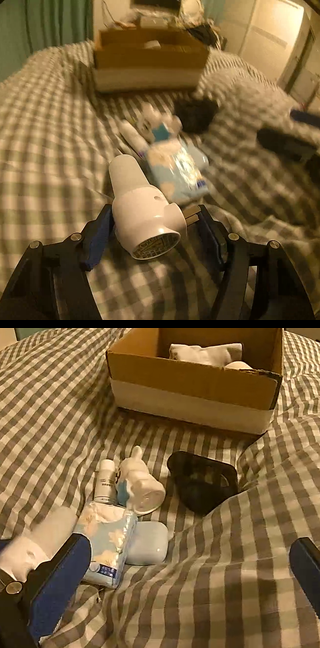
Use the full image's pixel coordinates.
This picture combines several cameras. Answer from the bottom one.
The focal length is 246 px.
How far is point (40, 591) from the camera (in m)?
0.06
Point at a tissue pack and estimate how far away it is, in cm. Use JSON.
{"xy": [108, 542], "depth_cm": 19.2}
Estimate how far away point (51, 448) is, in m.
0.26
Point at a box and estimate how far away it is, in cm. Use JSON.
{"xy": [195, 371], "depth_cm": 25.6}
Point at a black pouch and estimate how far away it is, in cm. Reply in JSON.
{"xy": [203, 484], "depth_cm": 24.2}
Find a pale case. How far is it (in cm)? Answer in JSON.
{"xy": [148, 548], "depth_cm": 21.5}
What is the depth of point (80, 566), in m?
0.09
